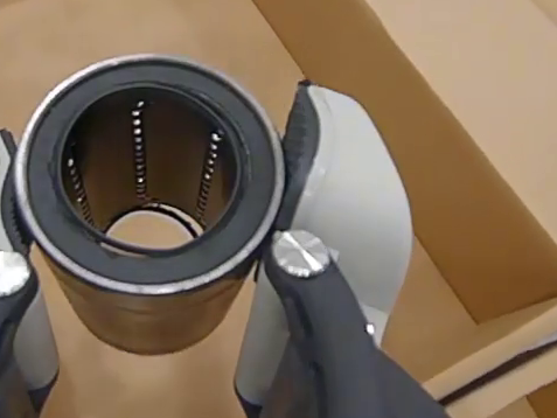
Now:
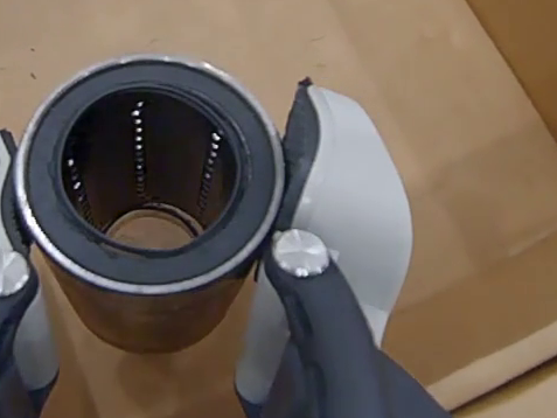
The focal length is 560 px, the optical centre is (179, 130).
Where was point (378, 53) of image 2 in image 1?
hidden
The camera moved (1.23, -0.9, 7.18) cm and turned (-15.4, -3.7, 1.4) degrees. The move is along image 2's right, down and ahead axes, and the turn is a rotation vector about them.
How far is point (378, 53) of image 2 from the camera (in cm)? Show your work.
Same point in image 1: hidden, so can't triangulate
Depth ≈ 19.1 cm
